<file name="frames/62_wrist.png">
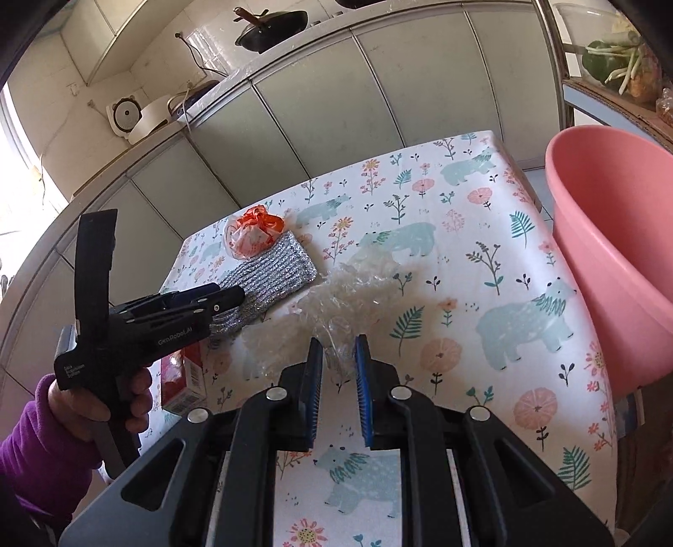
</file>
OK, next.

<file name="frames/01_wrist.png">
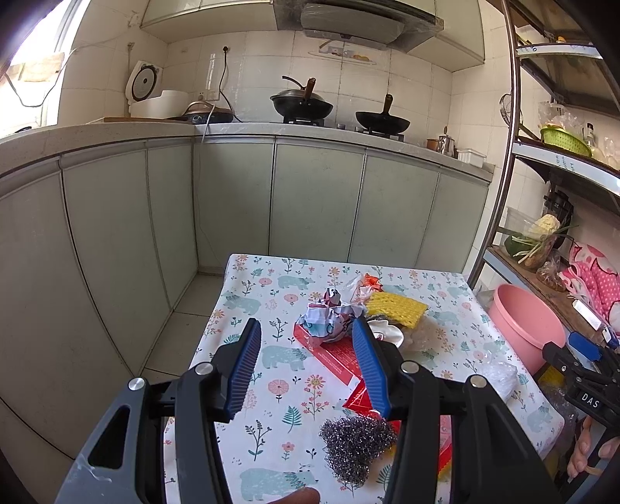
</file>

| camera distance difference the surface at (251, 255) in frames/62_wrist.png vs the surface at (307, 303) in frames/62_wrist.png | 114 millimeters |
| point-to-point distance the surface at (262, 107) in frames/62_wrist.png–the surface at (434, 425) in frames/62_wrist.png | 1017 millimeters |
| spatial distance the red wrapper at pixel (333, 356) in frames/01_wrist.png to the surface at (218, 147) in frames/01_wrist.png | 978 millimeters |
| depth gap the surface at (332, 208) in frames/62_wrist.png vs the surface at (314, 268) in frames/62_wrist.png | 55 millimeters |
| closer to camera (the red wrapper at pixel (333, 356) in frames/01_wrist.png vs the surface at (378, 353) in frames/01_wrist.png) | The surface at (378, 353) in frames/01_wrist.png |
